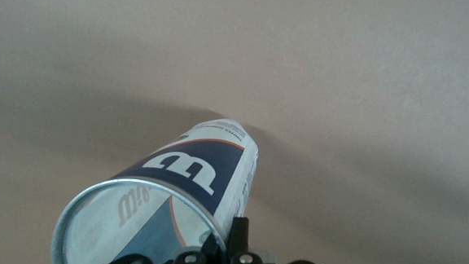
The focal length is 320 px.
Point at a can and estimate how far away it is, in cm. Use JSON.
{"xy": [159, 207], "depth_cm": 20.3}
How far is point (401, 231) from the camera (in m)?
0.387
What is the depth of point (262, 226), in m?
0.384
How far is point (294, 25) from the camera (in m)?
0.332
